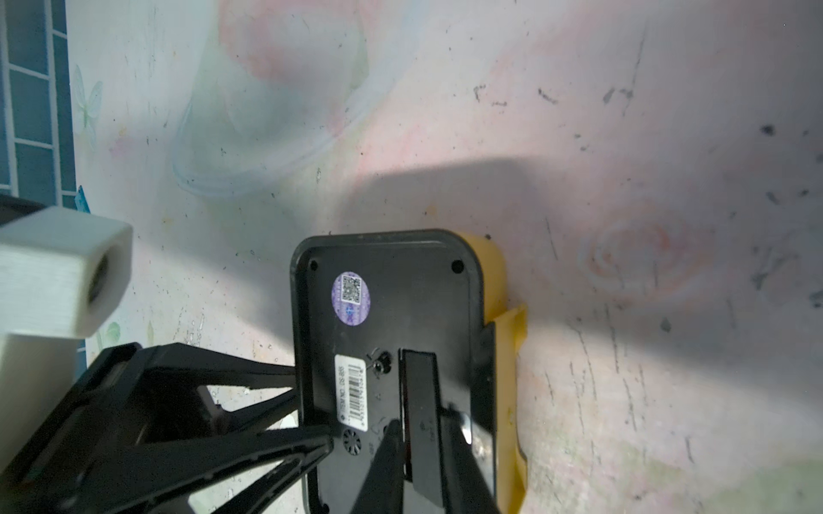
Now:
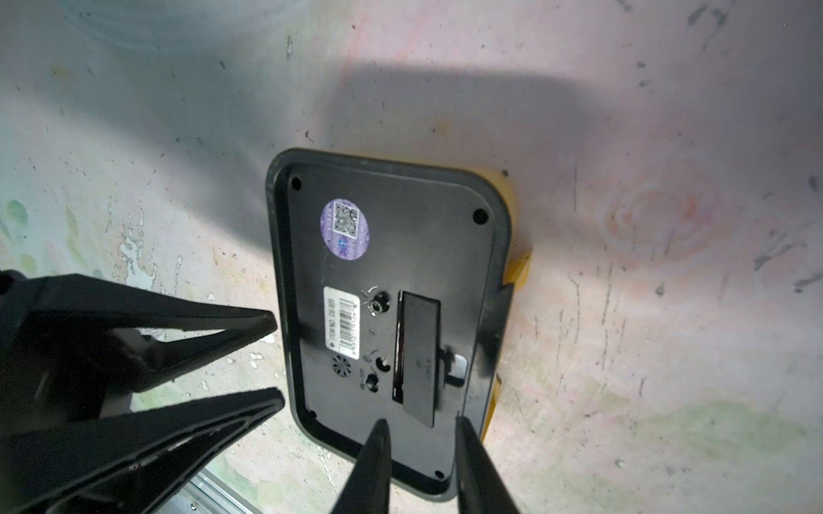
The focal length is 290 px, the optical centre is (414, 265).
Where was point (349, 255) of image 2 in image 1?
[354, 320]
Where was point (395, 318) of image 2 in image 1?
[398, 378]
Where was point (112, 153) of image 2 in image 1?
[190, 272]
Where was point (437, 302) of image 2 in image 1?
[433, 355]
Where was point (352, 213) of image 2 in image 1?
[356, 282]
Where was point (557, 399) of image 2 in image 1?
[595, 477]
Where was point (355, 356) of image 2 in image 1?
[364, 428]
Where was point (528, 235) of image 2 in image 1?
[519, 288]
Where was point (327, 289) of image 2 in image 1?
[337, 357]
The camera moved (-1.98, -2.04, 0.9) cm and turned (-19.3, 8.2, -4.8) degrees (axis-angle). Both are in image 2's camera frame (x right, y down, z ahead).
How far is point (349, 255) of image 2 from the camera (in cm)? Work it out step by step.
Match in image 1: (354, 320)
Lens distortion: small
Corrected for the turn = (354, 320) rotated by (19.3, -8.2, 4.8) degrees = (309, 214)
Disparity in y = 214 - 255 = -41 px
Pixels from centre = 214 - 265 = -51 px
Depth = (focal length · move down - pixels from centre · move ahead) / disparity = (290 · (-2.04) - (-51) · 0.9) / (-41) = (-591.6 - (-45.9)) / (-41) = -545.7 / (-41) = 13.3 cm
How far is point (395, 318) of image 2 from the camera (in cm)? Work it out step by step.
Match in image 1: (398, 378)
Lens distortion: small
Corrected for the turn = (398, 378) rotated by (19.3, -8.2, 4.8) degrees = (353, 273)
Disparity in y = 273 - 318 = -45 px
Pixels from centre = 273 - 265 = 8 px
Depth = (focal length · move down - pixels from centre · move ahead) / disparity = (290 · (-2.04) - 8 · 0.9) / (-45) = (-591.6 - 7.2) / (-45) = -598.8 / (-45) = 13.3 cm
